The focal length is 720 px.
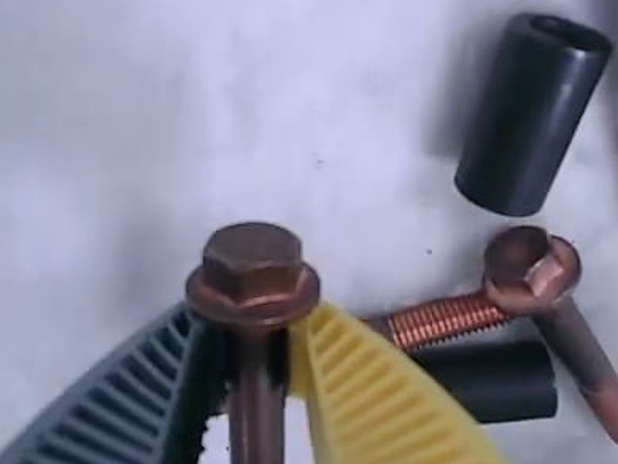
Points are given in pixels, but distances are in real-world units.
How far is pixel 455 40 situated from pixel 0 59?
90 mm

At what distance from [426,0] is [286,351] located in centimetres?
7.0

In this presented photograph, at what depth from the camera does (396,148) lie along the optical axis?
15.0 cm

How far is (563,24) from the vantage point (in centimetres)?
13.0

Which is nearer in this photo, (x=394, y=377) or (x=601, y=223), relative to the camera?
(x=394, y=377)

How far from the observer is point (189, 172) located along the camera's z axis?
6.04 inches

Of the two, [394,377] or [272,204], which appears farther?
[272,204]

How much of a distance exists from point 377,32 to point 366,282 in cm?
5.9

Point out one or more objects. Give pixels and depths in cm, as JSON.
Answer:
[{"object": "bolt", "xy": [256, 439], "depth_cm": 13.4}]

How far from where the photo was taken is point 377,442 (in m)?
0.095

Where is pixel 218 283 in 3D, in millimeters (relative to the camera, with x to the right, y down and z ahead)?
(-15, 8, 118)

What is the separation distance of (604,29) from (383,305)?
77 mm

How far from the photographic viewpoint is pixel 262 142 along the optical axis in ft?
0.490

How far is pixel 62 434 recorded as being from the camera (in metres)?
0.091

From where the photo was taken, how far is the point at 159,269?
16.7 cm

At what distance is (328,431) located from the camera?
100 mm

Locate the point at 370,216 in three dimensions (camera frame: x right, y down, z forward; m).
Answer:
(0.014, -0.003, 0.159)
